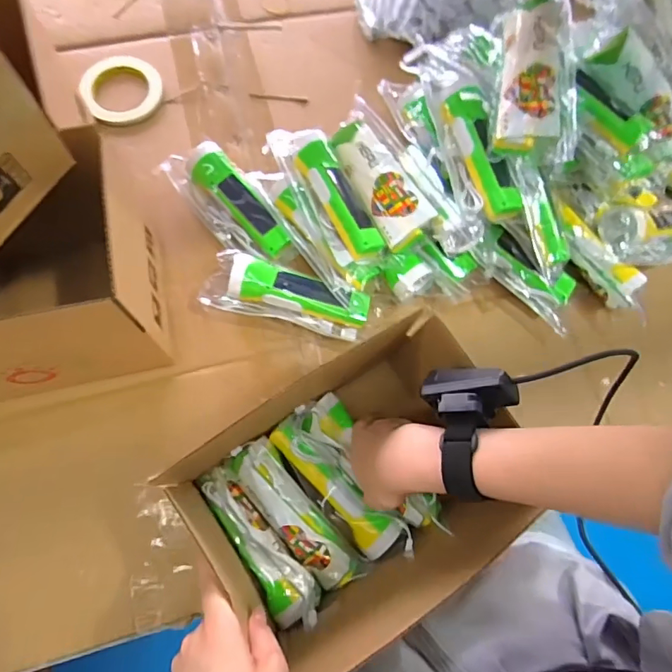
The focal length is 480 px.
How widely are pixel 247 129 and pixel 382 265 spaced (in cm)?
28.3

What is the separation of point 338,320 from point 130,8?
23.06 inches

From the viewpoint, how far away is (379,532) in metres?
0.50

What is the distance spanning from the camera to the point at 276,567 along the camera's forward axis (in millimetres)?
478

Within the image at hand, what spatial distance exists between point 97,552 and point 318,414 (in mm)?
286

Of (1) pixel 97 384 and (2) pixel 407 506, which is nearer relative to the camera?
(2) pixel 407 506

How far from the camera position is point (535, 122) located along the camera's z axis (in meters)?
0.49

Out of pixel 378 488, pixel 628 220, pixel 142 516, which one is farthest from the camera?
pixel 628 220

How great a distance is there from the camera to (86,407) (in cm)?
54.8

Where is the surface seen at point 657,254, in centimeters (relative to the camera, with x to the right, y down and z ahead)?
(41.5, -10.5, 62.0)

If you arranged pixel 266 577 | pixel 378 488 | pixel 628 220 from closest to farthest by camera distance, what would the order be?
pixel 378 488 < pixel 266 577 < pixel 628 220

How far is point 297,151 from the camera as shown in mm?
586

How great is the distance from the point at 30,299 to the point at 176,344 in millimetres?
191

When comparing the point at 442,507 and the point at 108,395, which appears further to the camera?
the point at 108,395

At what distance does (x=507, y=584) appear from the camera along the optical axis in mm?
400

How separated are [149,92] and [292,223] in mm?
308

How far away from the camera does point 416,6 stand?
681mm

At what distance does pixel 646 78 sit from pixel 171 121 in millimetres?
602

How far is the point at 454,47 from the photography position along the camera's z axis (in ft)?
1.84

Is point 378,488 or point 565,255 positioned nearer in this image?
point 378,488

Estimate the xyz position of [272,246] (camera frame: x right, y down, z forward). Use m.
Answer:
(-0.078, -0.110, 0.588)

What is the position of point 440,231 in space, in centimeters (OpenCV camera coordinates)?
(11.9, -11.9, 54.6)

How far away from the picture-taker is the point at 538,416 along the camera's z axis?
626 mm
